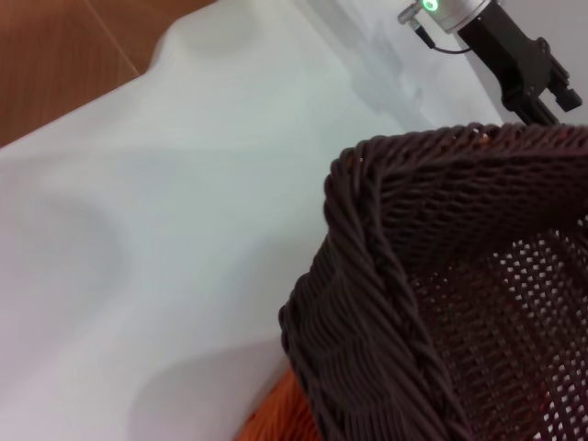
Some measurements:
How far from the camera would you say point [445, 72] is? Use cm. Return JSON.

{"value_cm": 69.0}

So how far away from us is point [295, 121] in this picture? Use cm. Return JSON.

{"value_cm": 50.2}

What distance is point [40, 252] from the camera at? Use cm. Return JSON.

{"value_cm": 33.4}

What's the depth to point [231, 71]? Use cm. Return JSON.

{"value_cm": 47.0}

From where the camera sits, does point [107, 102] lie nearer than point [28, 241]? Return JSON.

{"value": false}

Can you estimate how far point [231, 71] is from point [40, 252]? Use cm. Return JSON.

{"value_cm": 22.0}

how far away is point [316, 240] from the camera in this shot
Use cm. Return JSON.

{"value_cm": 47.9}

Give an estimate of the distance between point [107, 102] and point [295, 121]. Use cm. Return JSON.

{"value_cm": 17.0}

